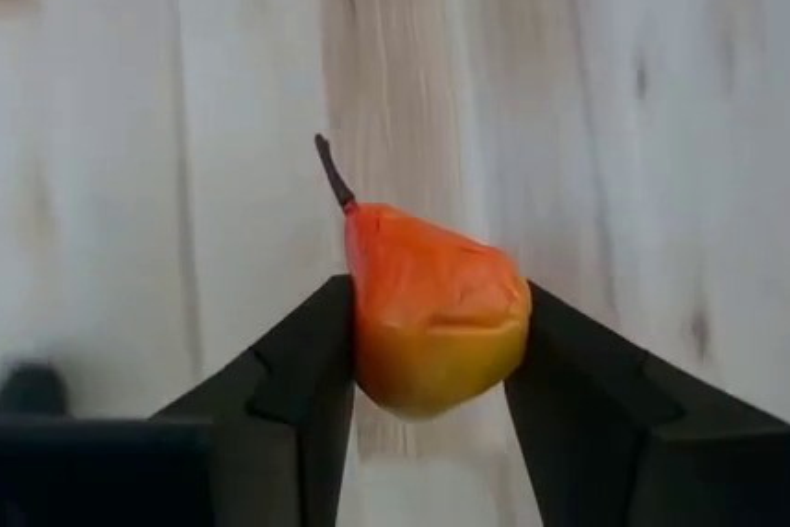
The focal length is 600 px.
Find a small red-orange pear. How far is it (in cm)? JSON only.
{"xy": [431, 312], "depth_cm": 8.3}
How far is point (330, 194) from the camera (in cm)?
18.0
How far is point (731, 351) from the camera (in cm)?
17.4
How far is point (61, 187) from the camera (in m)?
0.183
